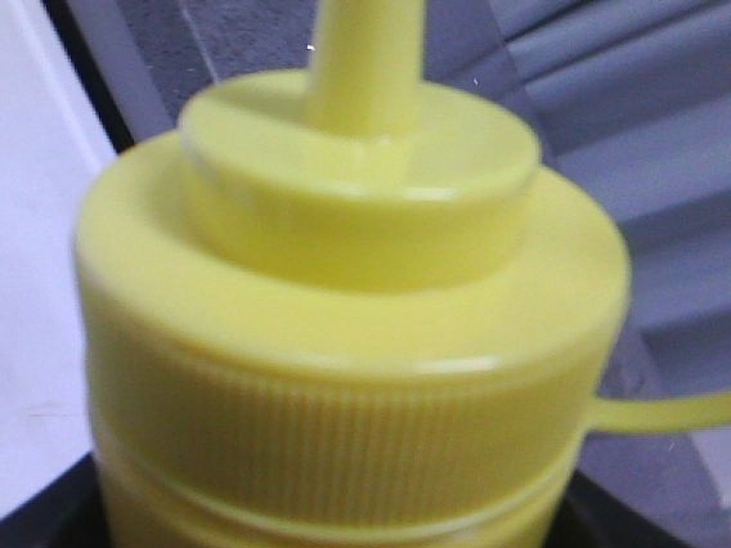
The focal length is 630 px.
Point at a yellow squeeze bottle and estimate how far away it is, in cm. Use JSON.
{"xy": [354, 309], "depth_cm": 5.6}
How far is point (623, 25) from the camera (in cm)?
77.4
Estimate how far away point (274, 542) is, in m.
0.061
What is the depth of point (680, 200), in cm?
81.8
